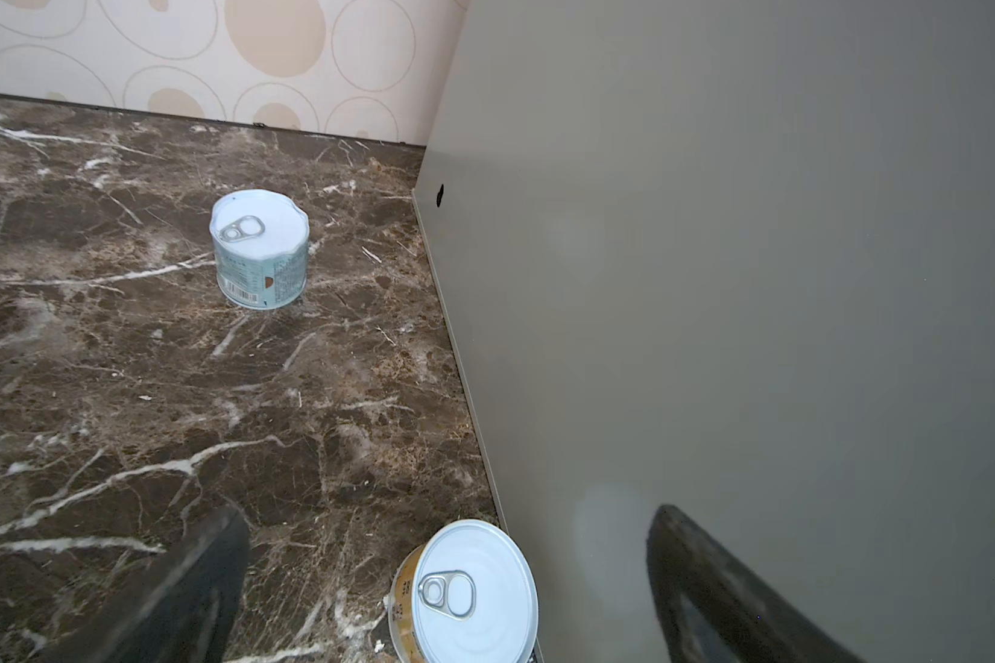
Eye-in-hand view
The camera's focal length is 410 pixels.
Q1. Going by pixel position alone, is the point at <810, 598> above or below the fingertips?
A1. The point at <810, 598> appears below the fingertips in the image.

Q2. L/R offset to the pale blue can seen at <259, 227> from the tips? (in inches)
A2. 5.7 in to the left or so.

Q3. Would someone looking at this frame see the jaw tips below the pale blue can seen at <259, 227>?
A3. Yes.

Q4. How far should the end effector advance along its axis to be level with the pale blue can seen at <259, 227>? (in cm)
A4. Around 25.8 cm forward.

